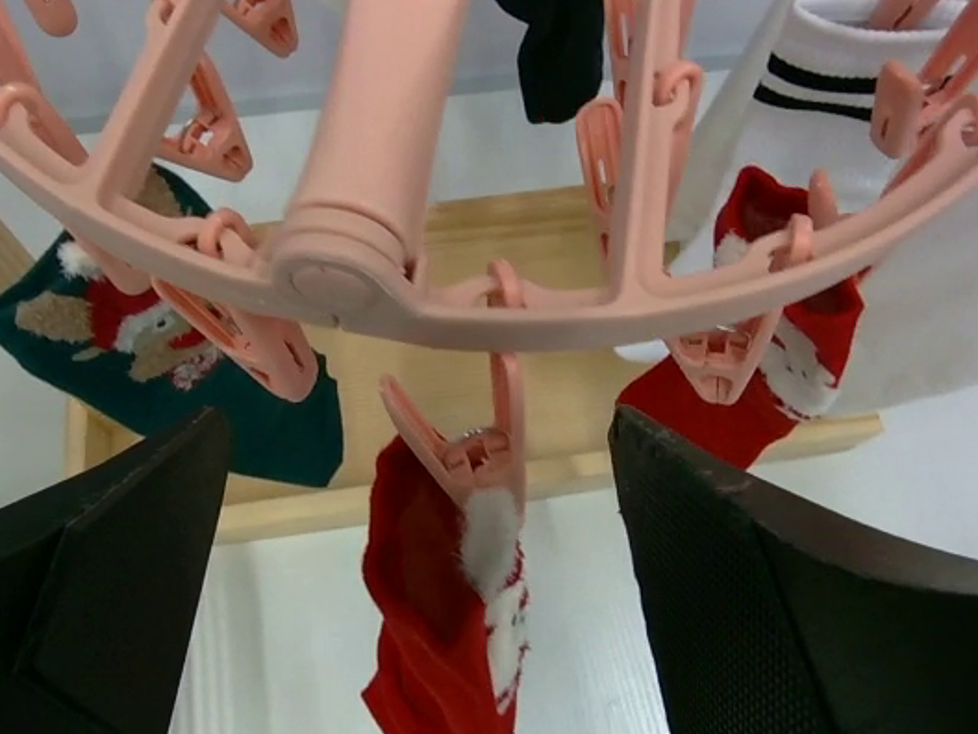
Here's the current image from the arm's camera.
If I want to set a napkin beside the clip at [260, 12] on the side away from the red sock at [791, 388], which side of the clip at [260, 12] is that in the image, right or left?
left

After rotating the image 360 degrees, does the clip at [260, 12] appear to the left of the red sock at [791, 388]?
yes

